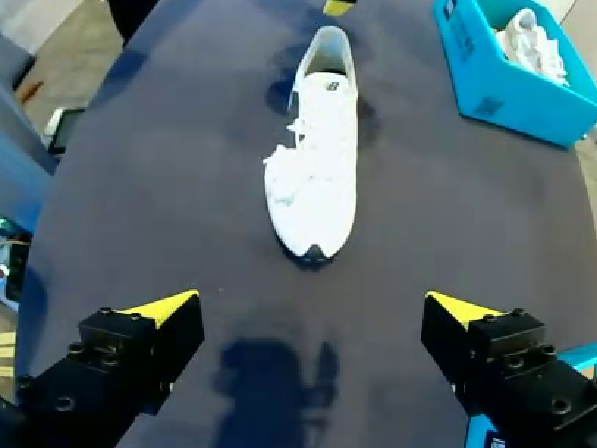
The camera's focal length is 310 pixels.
Ranking the shoe at x=320, y=154 and the spot at x=568, y=159 by distance from the camera, which comes out farther?
a. the spot at x=568, y=159
b. the shoe at x=320, y=154
Answer: a
Camera distance of the spot at x=63, y=284?
a. 13 inches
b. 6 inches
Answer: a
depth of the spot at x=319, y=354
a. 13 inches
b. 6 inches
c. 3 inches
Answer: a
